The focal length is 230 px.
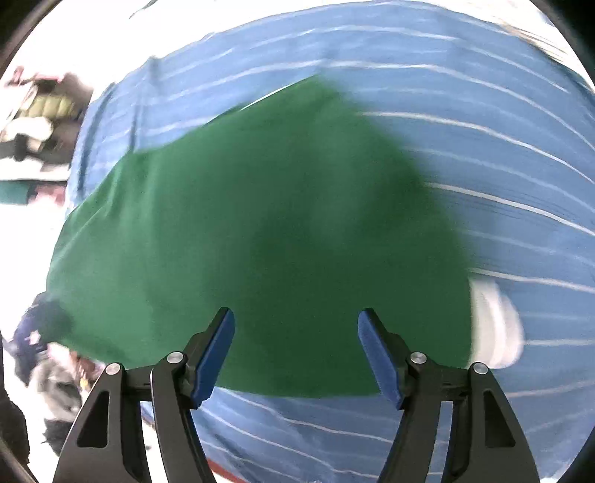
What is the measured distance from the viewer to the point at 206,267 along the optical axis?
17.3cm

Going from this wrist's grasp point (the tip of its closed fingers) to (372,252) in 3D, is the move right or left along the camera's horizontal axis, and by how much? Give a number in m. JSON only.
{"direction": "right", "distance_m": 0.046}

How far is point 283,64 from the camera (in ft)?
0.484

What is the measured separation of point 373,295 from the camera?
0.138 metres

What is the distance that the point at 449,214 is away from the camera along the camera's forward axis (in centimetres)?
12.0

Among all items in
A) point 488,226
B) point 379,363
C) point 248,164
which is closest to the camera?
point 379,363

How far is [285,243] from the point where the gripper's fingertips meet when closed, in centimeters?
4.9

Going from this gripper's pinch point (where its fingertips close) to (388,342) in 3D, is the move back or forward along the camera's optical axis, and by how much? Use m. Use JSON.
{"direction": "back", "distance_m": 0.049}

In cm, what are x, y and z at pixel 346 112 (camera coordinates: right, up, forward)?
(3.4, 9.7, 13.6)

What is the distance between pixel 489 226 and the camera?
4.34 inches

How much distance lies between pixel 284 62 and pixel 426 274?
0.201m

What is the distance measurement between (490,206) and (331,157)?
11.5 centimetres

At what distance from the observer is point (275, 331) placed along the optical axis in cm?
15.6

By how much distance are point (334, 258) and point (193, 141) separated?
6.35 inches

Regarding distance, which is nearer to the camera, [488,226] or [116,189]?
[488,226]

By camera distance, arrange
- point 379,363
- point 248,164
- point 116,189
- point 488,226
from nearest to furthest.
point 379,363 < point 488,226 < point 248,164 < point 116,189

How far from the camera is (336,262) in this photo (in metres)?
0.145

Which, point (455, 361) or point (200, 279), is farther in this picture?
point (200, 279)

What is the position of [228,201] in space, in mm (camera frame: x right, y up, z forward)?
(-51, 37, 165)

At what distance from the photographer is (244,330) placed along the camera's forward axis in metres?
0.162

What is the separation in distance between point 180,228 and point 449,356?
235mm

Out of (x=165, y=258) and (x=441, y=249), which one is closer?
(x=441, y=249)

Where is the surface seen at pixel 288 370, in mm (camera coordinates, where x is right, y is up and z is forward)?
(-6, -90, 155)

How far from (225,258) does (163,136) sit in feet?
0.537

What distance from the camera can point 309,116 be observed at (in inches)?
5.69

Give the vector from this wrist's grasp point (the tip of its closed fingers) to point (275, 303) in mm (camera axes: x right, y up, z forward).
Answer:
(-16, 0, 26)

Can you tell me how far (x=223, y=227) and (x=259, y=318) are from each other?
73mm
